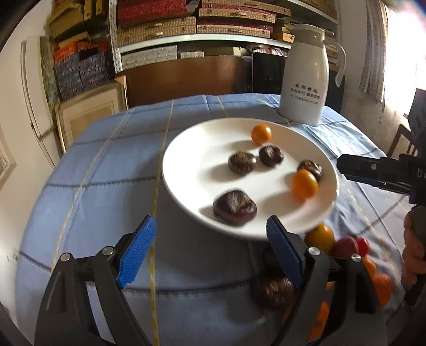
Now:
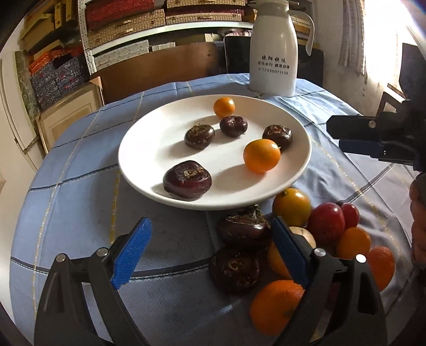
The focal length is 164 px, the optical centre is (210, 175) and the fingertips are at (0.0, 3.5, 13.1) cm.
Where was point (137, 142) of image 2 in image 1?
[179, 159]
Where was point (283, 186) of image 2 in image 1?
[315, 220]
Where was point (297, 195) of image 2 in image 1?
[325, 228]
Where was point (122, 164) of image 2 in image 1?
[167, 180]
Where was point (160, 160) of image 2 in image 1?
[202, 181]
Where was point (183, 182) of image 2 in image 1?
[235, 211]
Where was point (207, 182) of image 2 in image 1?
[254, 213]
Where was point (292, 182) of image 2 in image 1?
[324, 219]
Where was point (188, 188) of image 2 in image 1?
[239, 217]
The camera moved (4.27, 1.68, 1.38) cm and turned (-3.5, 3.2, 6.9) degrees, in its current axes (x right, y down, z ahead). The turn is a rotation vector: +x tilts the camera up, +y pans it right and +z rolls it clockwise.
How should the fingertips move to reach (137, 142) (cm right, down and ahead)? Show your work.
In image 1: (179, 159)
Lens distortion: too large to triangulate
Depth ~ 21.7 cm
Right of the camera ~ -10.6 cm
Down from the camera ~ -4.8 cm
Offset = (right, down, depth) - fingertips = (-10.6, -4.8, 21.7) - (0.0, 3.5, 13.1) = (-10.6, -8.3, 8.6) cm
Between the fingers? no
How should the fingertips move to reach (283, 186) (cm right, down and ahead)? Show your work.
In image 1: (315, 220)
Lens distortion: too large to triangulate
Depth ~ 12.7 cm
Right of the camera ~ 6.1 cm
Down from the camera ~ 0.9 cm
Offset = (right, down, depth) - fingertips = (6.1, 0.9, 12.7) - (0.0, 3.5, 13.1) = (6.1, -2.6, -0.4) cm
Between the fingers? no
